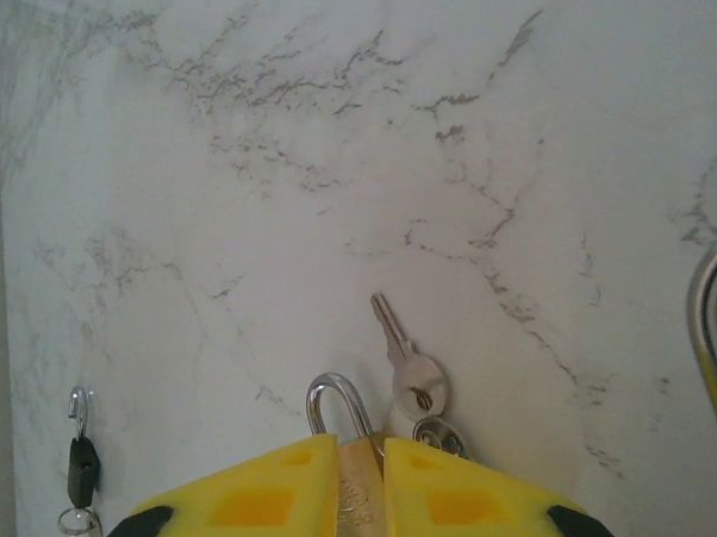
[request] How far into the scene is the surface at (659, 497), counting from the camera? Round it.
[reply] 3 in
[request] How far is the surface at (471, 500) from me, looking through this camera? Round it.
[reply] 3 in
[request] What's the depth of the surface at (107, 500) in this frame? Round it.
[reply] 11 in
